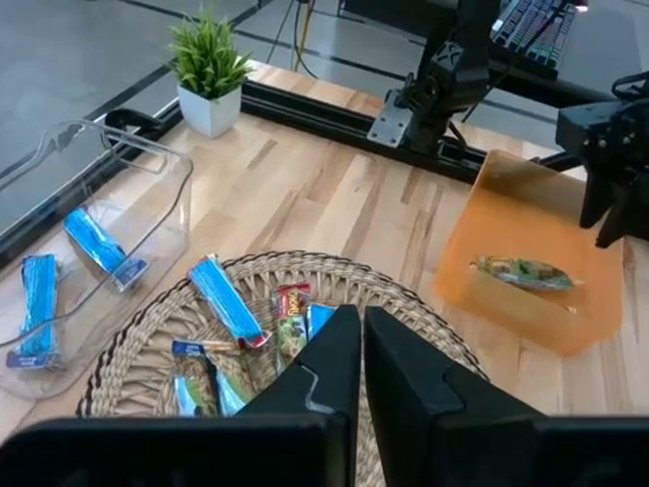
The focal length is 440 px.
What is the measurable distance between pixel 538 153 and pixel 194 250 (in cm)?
58.3

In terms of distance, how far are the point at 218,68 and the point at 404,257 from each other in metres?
0.35

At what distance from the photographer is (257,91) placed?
2.417 feet

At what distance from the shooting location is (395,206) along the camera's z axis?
60.1cm

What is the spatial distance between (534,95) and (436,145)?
13.04 inches

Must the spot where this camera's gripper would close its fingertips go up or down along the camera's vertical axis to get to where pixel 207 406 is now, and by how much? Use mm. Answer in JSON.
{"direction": "down", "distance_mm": 113}

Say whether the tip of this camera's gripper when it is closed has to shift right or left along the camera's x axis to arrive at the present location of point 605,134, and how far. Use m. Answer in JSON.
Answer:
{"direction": "right", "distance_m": 0.227}

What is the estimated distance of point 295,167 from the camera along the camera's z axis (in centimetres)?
63.3

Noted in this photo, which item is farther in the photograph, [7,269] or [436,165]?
[436,165]

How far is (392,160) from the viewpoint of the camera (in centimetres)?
67.8

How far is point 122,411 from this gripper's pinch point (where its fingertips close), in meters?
0.33

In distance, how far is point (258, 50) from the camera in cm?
279.3

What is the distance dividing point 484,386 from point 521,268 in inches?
19.78

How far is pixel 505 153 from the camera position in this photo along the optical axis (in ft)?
2.04

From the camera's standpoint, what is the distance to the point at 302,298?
0.44 metres

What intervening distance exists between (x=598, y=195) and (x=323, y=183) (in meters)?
0.33

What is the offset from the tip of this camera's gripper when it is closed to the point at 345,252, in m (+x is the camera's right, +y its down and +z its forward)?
(0.016, -0.009, 0.421)

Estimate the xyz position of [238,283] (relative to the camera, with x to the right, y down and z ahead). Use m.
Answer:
(-0.093, 0.043, 0.472)

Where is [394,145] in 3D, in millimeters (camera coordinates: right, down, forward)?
(106, -149, 668)

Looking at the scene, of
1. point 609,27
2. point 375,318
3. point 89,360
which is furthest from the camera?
point 609,27

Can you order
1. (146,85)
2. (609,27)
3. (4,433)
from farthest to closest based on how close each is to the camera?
(146,85), (609,27), (4,433)

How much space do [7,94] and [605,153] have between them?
2.67m

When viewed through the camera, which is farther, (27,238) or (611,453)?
(27,238)

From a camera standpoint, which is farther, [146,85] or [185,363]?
[146,85]

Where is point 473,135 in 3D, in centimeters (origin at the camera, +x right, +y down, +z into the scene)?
(25.4, -18.3, 74.7)

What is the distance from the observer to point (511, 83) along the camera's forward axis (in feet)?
2.80

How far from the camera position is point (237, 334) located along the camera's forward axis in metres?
0.40
